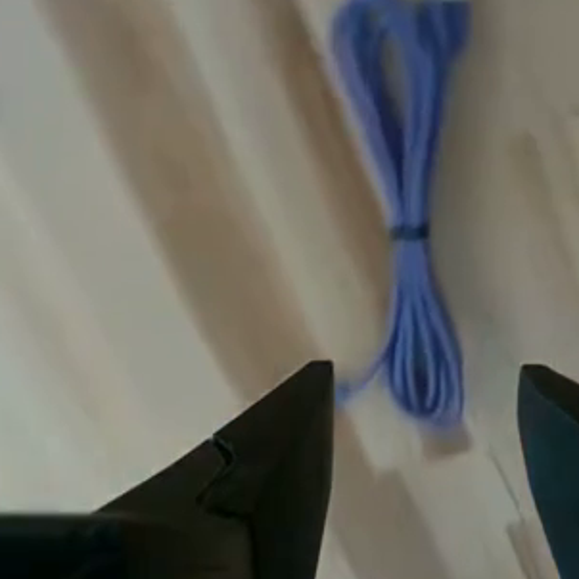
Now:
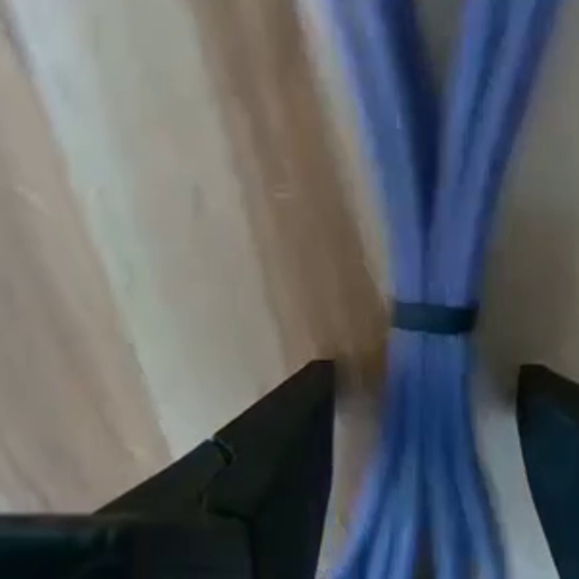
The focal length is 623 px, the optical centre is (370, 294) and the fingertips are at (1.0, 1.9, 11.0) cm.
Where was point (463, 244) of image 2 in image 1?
[416, 187]
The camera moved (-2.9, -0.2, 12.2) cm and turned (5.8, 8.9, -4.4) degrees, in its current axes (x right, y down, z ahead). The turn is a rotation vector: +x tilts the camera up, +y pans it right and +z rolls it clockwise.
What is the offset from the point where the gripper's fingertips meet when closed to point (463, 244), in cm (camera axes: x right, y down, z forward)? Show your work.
In image 1: (416, 187)
Lens distortion: small
Without the rotation = (416, 187) rotated by (-5.8, -8.9, 4.4) degrees = (325, 251)
Shift in x = 325 - 463 = -138 px
Pixels from centre = 325 - 370 = -45 px
Depth = (focal length * move right - pixels from centre * move ahead) / shift = (623 * (-2.9) - (-45) * 12.2) / (-138) = (-1806.7 - (-549)) / (-138) = -1257.7 / (-138) = 9.1 cm
Right of the camera = (x - centre x) * depth / focal length = (463 - 370) * 9.1 / 623 = 1.4 cm
Down from the camera = (y - centre y) * depth / focal length = (244 - 294) * 9.1 / 623 = -0.7 cm
Offset = (right, down, depth) - fingertips = (1.4, -0.7, 9.1) - (1.0, 1.9, 11.0) = (0.4, -2.6, -1.9) cm
Between the fingers? no
